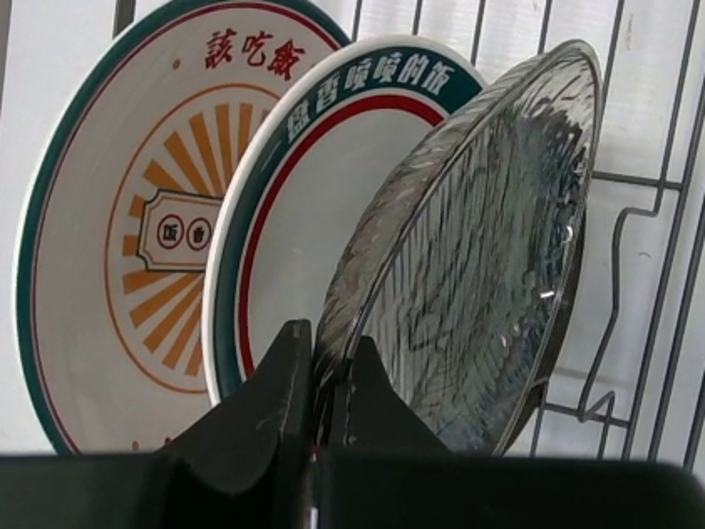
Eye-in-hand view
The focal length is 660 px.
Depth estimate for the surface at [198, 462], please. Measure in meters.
0.07m
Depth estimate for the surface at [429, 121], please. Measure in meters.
0.26m
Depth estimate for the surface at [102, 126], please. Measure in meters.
0.19m
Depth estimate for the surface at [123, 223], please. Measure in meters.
0.22m
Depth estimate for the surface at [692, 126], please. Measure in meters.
0.30m
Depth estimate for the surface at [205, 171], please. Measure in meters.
0.24m
